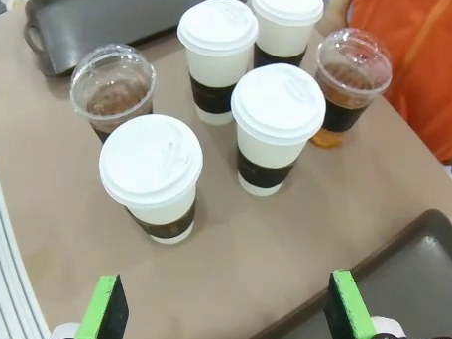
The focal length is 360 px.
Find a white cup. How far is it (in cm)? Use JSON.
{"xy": [150, 161], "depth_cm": 28.9}
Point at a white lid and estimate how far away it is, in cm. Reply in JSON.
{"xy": [278, 102], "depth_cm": 32.3}
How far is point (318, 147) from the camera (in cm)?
50.0
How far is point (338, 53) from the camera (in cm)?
37.6
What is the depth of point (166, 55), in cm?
57.0
